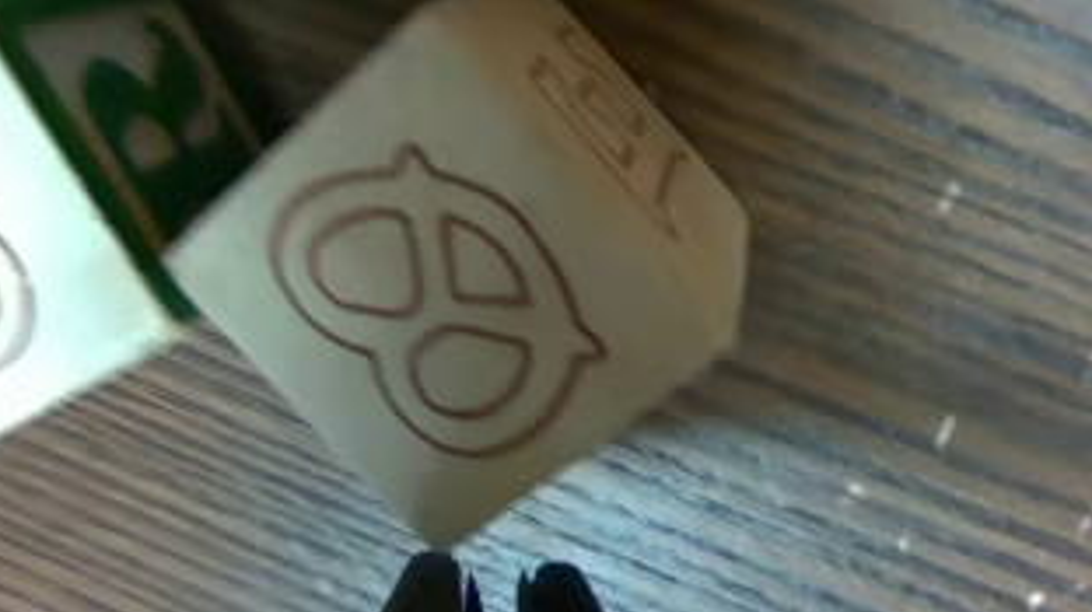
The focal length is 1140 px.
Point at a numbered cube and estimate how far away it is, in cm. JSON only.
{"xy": [470, 260], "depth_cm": 7.6}
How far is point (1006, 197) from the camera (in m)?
0.10
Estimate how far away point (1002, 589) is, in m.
0.11
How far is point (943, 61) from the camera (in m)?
0.10
